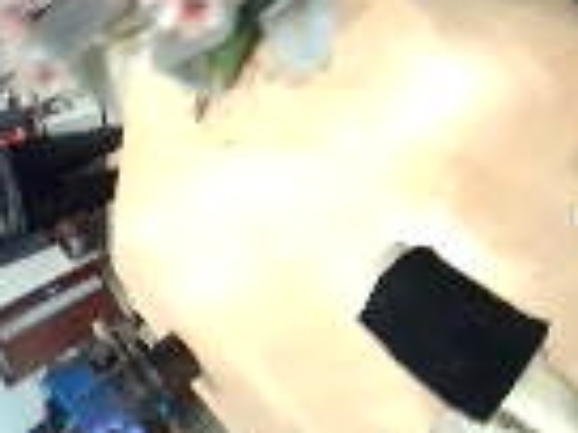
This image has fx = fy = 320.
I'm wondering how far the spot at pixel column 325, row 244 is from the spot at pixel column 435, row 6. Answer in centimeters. 18.9
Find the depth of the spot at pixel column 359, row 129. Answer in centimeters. 20.2
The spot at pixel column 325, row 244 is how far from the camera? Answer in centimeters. 26.2
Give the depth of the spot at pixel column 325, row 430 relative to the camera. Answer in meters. 0.406
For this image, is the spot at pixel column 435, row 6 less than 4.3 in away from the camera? no
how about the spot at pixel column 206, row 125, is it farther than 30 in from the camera no
